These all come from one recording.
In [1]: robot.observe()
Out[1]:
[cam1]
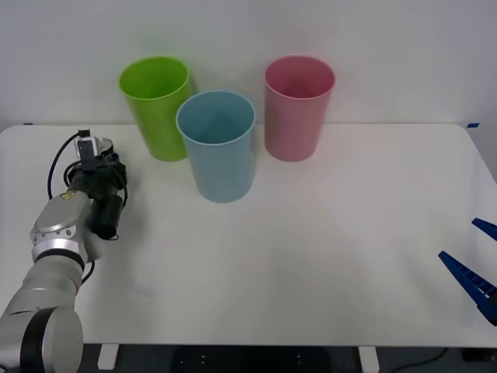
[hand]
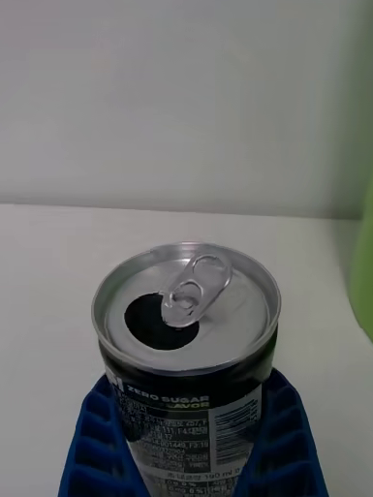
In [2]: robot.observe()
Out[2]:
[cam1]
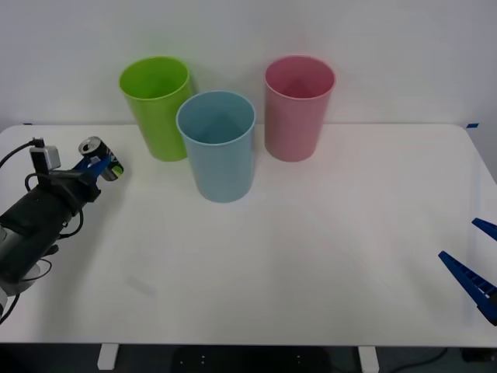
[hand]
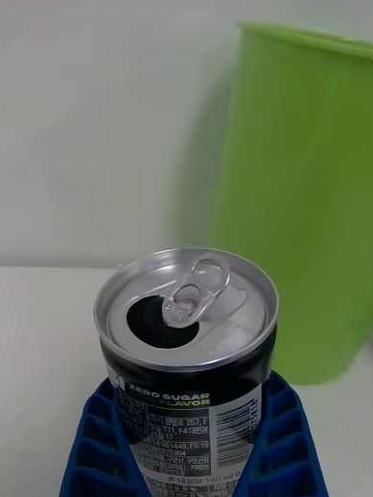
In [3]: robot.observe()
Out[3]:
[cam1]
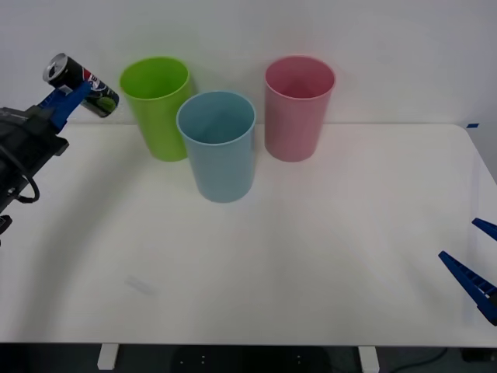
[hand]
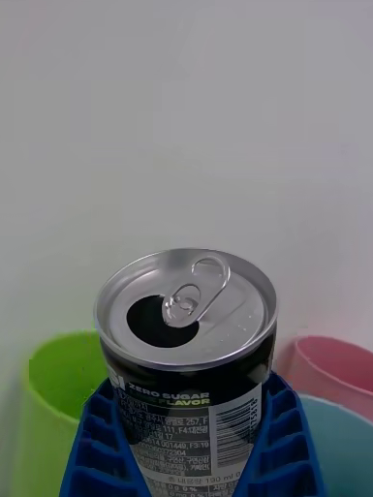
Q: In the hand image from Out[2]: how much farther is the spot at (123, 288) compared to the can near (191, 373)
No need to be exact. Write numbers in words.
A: three centimetres
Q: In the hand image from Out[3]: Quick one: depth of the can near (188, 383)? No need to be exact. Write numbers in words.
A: ten centimetres
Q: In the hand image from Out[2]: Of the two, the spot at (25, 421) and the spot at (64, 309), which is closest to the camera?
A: the spot at (25, 421)
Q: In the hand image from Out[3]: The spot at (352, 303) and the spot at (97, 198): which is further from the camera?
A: the spot at (352, 303)
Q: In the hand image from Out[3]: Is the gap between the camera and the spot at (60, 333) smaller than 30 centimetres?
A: no
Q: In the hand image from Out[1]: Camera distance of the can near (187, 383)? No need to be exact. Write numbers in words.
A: nine centimetres
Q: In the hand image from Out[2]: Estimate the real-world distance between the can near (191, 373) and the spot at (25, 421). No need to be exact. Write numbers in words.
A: twenty centimetres
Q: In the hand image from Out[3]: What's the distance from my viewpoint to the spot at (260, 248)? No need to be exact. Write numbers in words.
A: forty-eight centimetres
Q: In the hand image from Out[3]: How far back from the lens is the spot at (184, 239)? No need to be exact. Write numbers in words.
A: forty-three centimetres
